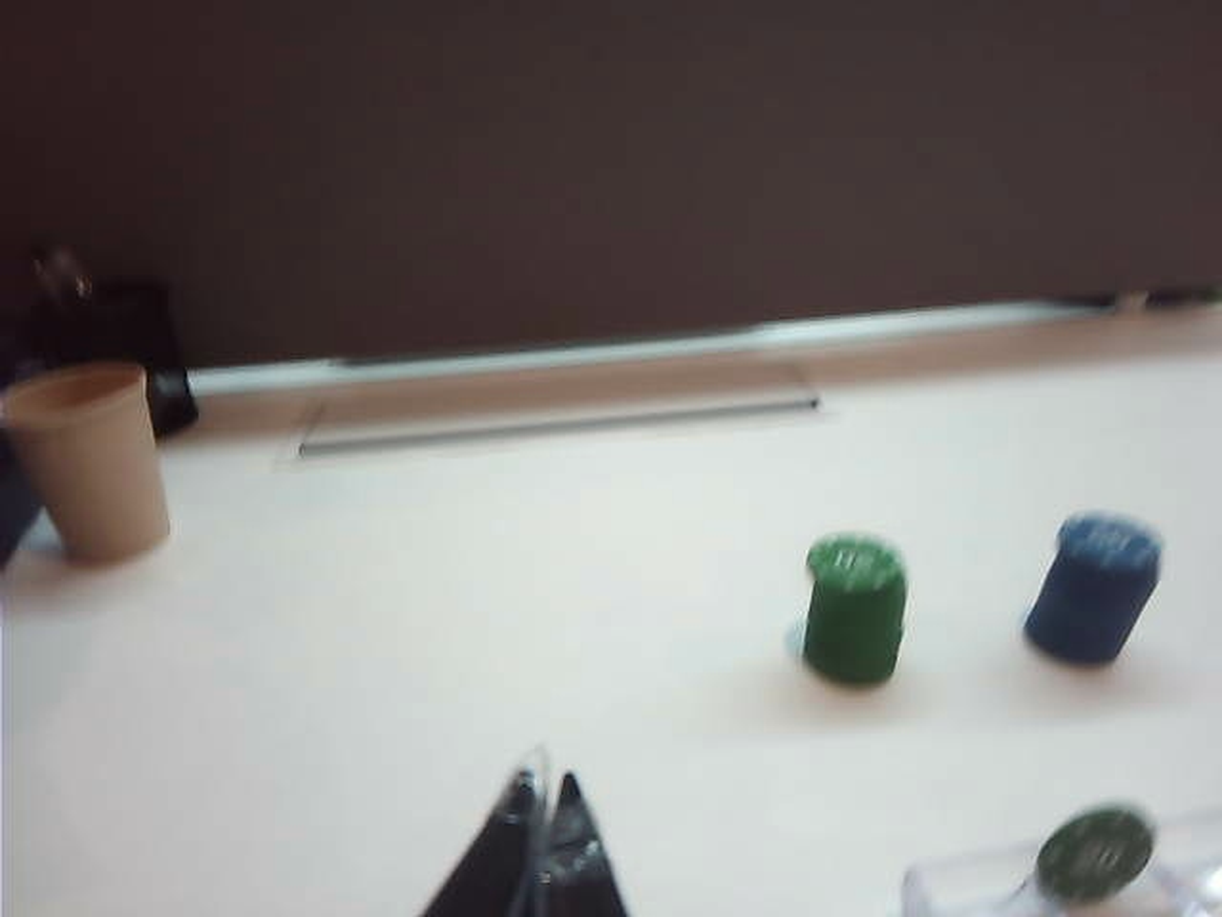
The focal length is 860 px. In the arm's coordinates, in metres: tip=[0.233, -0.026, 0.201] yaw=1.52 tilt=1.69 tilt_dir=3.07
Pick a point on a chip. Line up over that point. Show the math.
Chip: at (1096, 853)
Where the gripper would land: below the image
Error right in the image ≈ 0.139 m
Error up in the image ≈ 0.129 m
Image right, in the arm's axes = (cos(yaw), sin(yaw)) = (cos(1.52), sin(1.52)) = (0.051, 0.999)
Image up, in the arm's axes = (-sin(yaw), cos(yaw)) = (-0.999, 0.051)
Move = error right · image right + error up · image up = 0.139 · (0.051, 0.999) + 0.129 · (-0.999, 0.051) = (-0.122, 0.145) m
New position = tip + move = (0.233, -0.026) + (-0.122, 0.145) = (0.111, 0.119) m
Length of the move = √((-0.122)² + 0.145²) = 0.189 m
Lined up before moving (within 0.02 m)? 0.189 ≥ 0.02, so no
